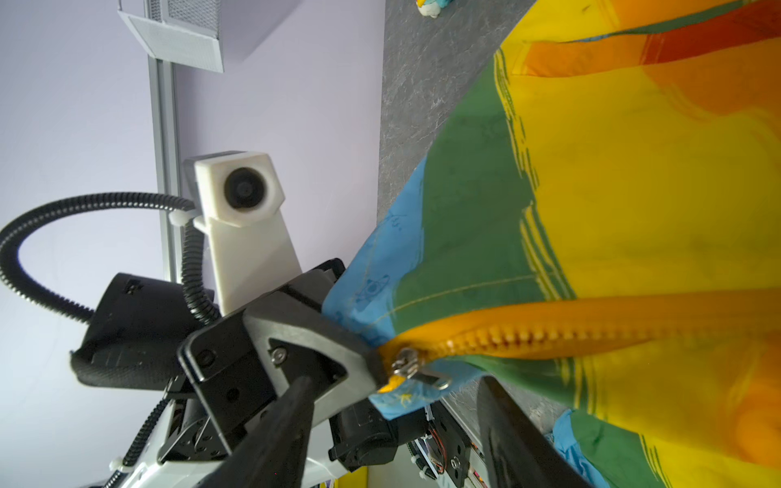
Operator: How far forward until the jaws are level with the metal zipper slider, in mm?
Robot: 6 millimetres
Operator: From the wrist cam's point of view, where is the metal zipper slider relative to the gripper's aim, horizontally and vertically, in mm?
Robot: right 6 millimetres, up 5 millimetres
